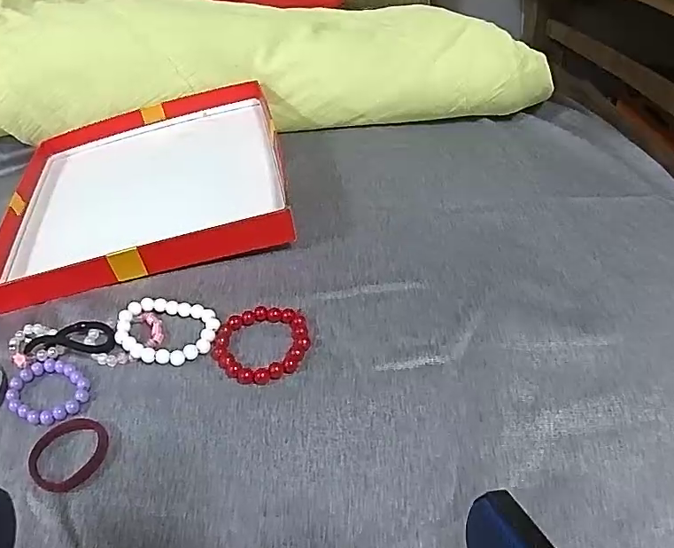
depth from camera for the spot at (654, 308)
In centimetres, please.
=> The spot at (654, 308) sits about 37.4 centimetres away.
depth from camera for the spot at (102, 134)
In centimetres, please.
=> The spot at (102, 134) sits about 58.1 centimetres away.
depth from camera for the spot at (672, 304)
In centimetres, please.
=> The spot at (672, 304) sits about 37.7 centimetres away.
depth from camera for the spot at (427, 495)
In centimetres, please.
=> The spot at (427, 495) sits about 27.1 centimetres away.
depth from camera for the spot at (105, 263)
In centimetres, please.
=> The spot at (105, 263) sits about 38.4 centimetres away.
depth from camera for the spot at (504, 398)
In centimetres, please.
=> The spot at (504, 398) sits about 31.3 centimetres away.
